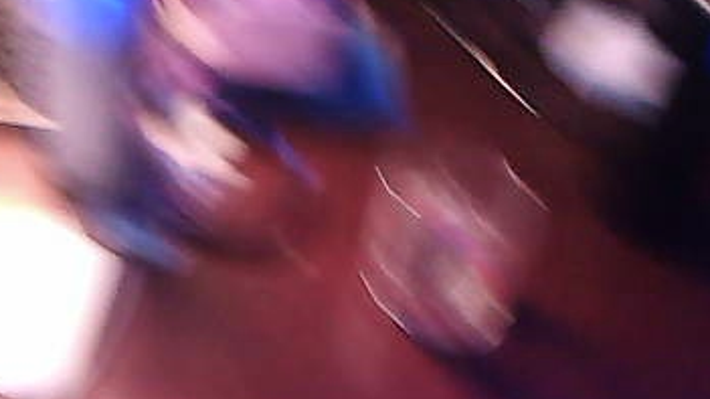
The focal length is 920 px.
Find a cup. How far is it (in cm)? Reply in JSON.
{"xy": [448, 252], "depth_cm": 49.6}
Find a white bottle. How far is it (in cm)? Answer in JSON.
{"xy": [85, 67], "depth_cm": 55.2}
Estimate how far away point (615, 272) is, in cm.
60.7
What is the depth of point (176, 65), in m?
0.73
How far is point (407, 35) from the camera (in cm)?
80.9
